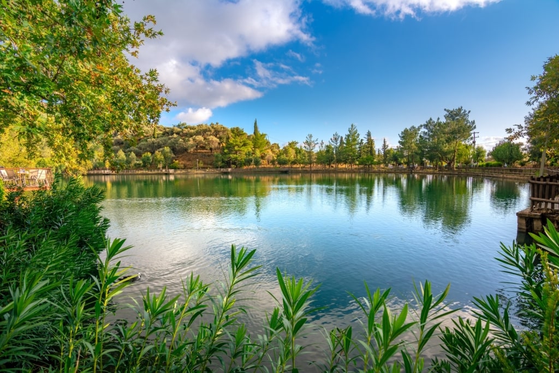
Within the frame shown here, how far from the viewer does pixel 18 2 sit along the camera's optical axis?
5043 millimetres

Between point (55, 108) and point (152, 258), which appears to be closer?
point (55, 108)

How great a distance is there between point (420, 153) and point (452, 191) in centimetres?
4185

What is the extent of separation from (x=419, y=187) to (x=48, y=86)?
39659mm

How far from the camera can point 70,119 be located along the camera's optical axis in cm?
608

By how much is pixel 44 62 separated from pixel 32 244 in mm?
3383

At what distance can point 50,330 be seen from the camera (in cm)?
288

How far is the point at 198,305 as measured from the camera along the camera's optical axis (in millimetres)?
2883

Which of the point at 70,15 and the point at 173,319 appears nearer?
the point at 173,319

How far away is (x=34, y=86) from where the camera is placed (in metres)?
4.55

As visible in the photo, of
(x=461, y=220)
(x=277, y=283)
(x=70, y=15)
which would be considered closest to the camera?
(x=70, y=15)

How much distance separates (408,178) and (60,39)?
5739 centimetres

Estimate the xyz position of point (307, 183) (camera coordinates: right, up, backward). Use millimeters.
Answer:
(4986, 484, -48094)

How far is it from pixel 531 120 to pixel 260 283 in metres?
17.8

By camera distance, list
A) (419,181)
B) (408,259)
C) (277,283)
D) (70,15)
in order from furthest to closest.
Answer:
1. (419,181)
2. (408,259)
3. (277,283)
4. (70,15)

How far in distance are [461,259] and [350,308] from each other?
6.49 meters

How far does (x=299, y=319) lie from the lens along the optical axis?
254cm

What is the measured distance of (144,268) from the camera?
996 cm

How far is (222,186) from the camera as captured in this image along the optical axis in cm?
4328

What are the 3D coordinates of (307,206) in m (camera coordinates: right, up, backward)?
(2.47, -1.72, -23.78)

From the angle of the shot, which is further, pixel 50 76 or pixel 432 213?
pixel 432 213

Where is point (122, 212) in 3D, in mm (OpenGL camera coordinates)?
(-12296, -2046, -21172)

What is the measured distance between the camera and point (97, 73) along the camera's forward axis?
5.96 meters
